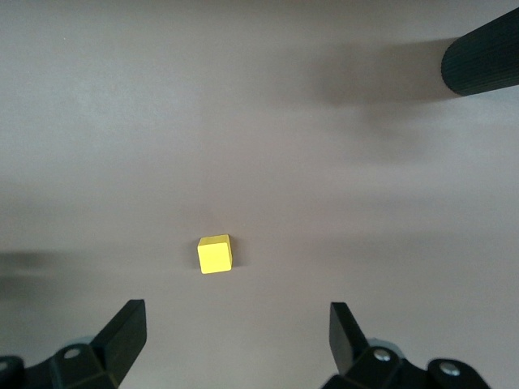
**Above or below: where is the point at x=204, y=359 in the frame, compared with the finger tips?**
In the frame, the point at x=204, y=359 is below the finger tips.

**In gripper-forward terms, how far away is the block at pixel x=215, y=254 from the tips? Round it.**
About 35 cm, forward only.

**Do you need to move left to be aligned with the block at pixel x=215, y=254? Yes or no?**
Yes

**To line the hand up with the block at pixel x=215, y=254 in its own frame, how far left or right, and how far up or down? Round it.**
You'd move 6 cm left and 8 cm down.

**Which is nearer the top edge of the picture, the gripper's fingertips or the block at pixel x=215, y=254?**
The block at pixel x=215, y=254 is nearer the top of the picture than the gripper's fingertips.

